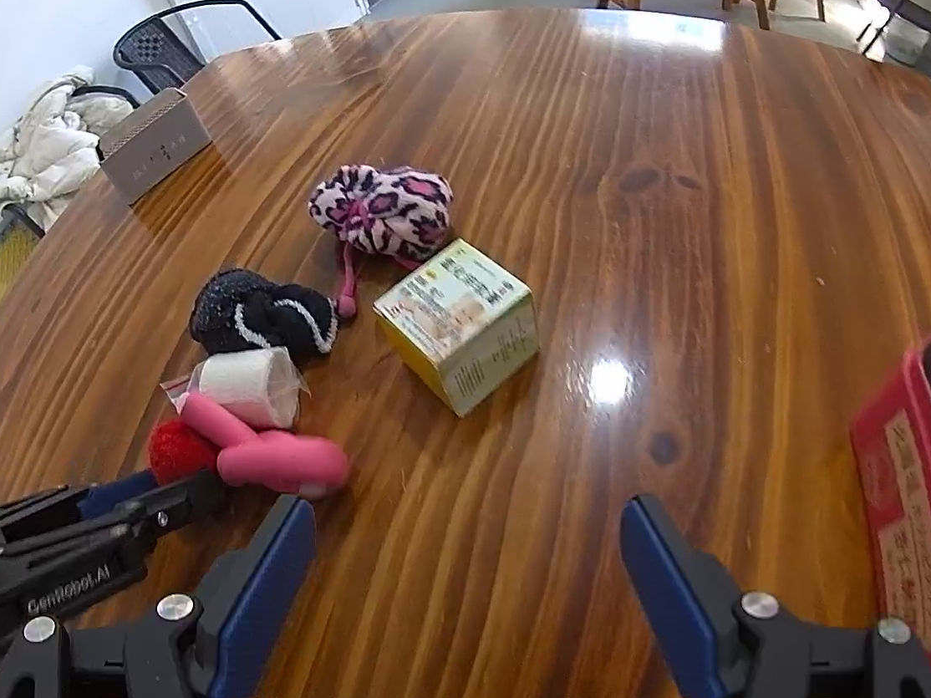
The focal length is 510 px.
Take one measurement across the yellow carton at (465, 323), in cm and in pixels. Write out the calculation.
True size ~ 6.1 cm
Opposite edges: (417, 268), (510, 374)
Size in pixels = sqrt((510 - 417)**2 + (374 - 268)**2) = 141 px
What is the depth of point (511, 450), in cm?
21.3
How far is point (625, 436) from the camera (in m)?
0.207
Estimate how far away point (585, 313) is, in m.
0.243
